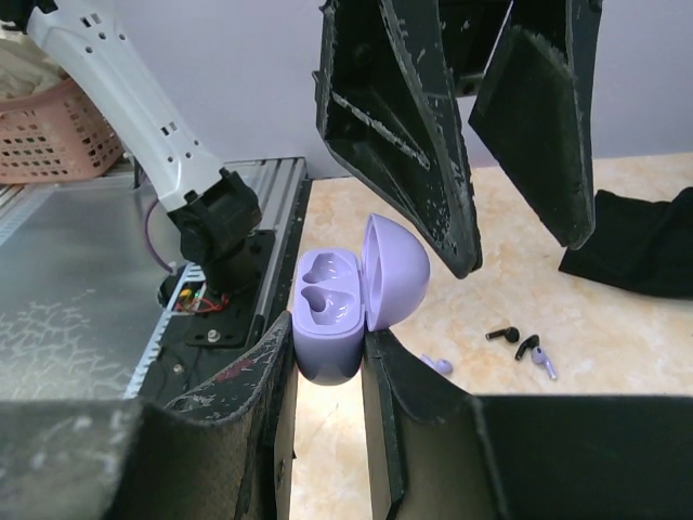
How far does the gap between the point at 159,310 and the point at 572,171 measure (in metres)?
0.50

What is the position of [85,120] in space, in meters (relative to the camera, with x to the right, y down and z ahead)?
(-0.459, -0.250, 0.737)

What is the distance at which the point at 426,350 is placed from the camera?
1.454 feet

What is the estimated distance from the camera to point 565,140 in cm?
14.3

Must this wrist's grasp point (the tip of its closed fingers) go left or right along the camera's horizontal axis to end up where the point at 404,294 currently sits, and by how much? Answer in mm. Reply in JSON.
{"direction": "right", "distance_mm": 19}

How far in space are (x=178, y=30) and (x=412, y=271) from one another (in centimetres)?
68.5

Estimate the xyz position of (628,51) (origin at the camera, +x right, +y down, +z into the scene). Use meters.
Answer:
(0.407, -0.306, 0.605)

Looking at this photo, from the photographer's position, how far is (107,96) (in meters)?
0.38

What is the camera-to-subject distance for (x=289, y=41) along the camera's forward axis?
0.63 meters

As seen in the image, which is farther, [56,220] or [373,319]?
[56,220]

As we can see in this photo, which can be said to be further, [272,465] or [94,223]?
[94,223]

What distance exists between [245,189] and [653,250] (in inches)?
18.14

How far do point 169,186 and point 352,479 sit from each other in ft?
1.04

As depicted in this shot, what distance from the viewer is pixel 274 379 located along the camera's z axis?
3.63 inches

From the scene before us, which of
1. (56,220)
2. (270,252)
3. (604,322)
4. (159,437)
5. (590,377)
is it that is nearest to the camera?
(159,437)

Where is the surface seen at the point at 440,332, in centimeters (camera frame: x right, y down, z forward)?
(10.1, 7.4, 45.8)

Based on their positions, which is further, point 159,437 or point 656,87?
point 656,87

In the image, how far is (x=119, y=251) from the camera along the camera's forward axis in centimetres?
62.4

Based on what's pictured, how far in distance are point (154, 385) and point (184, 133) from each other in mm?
262

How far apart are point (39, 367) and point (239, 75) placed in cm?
49.7

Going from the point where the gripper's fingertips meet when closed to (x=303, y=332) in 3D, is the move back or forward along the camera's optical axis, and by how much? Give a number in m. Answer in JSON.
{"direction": "back", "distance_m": 0.036}

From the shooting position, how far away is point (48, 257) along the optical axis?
0.64m

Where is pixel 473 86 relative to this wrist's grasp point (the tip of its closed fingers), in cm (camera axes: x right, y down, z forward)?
(6.0, -9.9, 3.9)

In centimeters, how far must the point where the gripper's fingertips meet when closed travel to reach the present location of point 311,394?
29.8

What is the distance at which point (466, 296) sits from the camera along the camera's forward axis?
48.8 cm

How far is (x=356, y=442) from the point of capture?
0.38 m

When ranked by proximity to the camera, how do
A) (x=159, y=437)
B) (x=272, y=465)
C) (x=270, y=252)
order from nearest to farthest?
(x=159, y=437) → (x=272, y=465) → (x=270, y=252)
